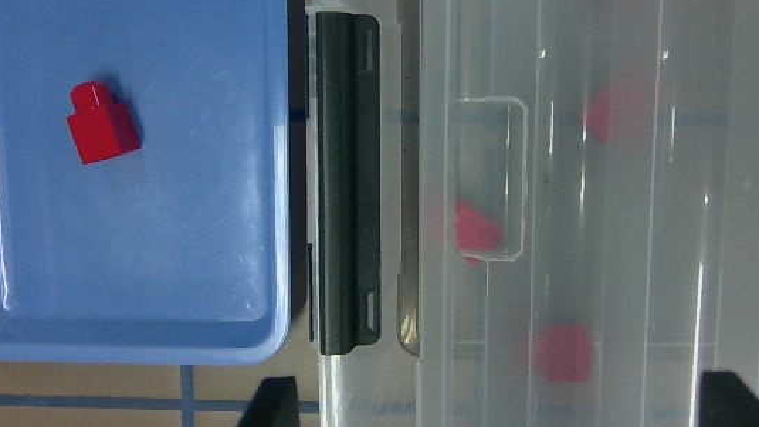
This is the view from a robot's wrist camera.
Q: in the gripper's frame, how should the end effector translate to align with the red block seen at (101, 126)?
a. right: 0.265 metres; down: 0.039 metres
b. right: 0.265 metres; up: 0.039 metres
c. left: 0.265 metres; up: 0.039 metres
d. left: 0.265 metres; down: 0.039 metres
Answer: c.
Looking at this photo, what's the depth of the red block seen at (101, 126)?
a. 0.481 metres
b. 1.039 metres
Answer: a.
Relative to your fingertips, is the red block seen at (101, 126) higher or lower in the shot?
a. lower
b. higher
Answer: b.
